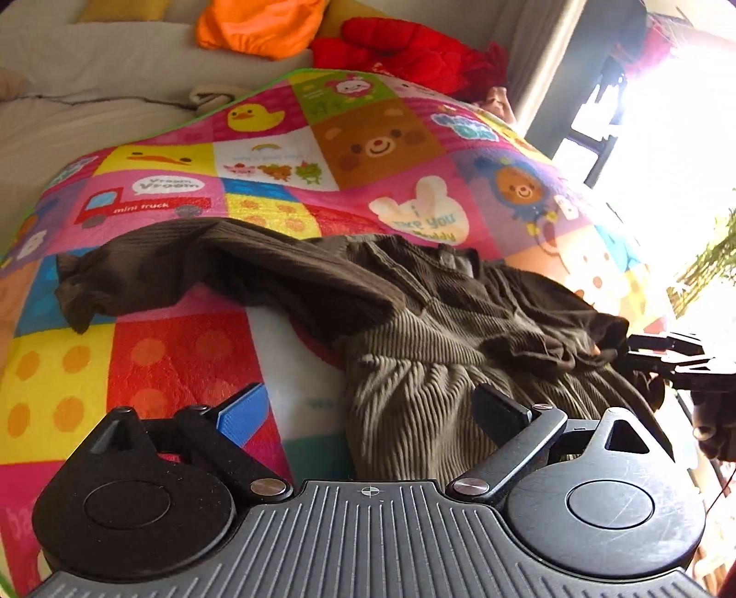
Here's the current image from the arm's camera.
How far do you reckon the surface at (x=325, y=207) is from the surface at (x=485, y=153)?
A) 30.9 centimeters
B) 55.8 centimeters
C) 17.1 centimeters
D) 9.5 centimeters
Answer:
A)
How far do you reckon the surface at (x=451, y=337) is from the surface at (x=526, y=76)?
A) 92.7 centimeters
B) 44.7 centimeters
Answer:
A)
How far do you reckon the surface at (x=252, y=219) is from the surface at (x=329, y=477)?
A) 186.0 centimeters
B) 25.8 centimeters
C) 49.9 centimeters
D) 96.3 centimeters
Answer:
B)
